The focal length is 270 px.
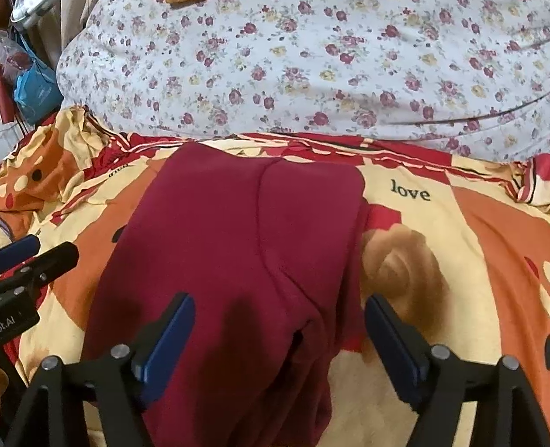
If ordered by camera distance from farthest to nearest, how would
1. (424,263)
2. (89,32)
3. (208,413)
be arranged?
(89,32) > (424,263) > (208,413)

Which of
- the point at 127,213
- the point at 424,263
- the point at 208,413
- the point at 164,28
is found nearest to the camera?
the point at 208,413

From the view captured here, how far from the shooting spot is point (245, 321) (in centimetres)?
13.8

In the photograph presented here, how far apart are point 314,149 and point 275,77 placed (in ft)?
0.47

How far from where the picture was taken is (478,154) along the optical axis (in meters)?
0.34

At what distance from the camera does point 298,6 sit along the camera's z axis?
1.187 feet

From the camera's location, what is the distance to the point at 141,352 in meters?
0.07

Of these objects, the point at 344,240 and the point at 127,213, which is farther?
the point at 127,213

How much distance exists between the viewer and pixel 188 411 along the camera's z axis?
0.348 feet

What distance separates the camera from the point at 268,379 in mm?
117

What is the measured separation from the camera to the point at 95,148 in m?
0.51

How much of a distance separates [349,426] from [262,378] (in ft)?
0.25

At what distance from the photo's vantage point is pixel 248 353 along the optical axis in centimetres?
12.6

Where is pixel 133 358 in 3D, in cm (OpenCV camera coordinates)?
(-4.3, 4.1, 6.6)

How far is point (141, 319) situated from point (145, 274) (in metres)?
0.03

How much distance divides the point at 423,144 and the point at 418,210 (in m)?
0.17

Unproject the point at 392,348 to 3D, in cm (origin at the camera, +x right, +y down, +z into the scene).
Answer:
(4.0, 4.3, 7.8)

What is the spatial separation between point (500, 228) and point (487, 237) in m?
0.03

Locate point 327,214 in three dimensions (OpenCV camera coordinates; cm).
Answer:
(3.5, -0.6, 17.5)

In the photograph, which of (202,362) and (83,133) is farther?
(83,133)

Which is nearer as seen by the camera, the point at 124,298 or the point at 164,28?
the point at 124,298

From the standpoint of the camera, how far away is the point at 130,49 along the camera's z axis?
493mm

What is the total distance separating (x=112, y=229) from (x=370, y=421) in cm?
34.5
